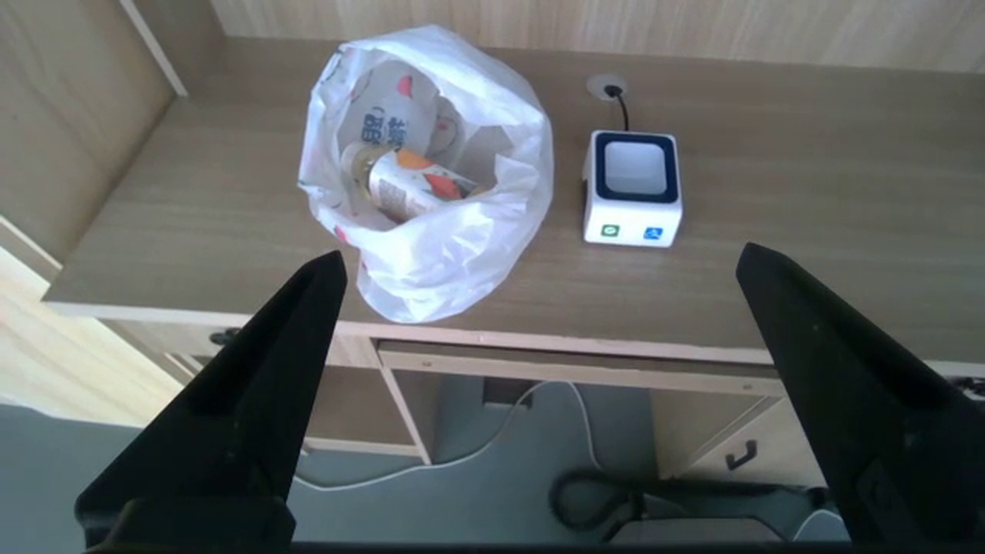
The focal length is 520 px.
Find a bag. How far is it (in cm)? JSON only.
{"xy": [416, 93], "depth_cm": 60.8}
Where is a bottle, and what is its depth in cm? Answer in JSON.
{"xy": [408, 185], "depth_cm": 52.2}
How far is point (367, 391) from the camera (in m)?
1.094
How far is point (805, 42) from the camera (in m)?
0.717
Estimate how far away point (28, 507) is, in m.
1.077
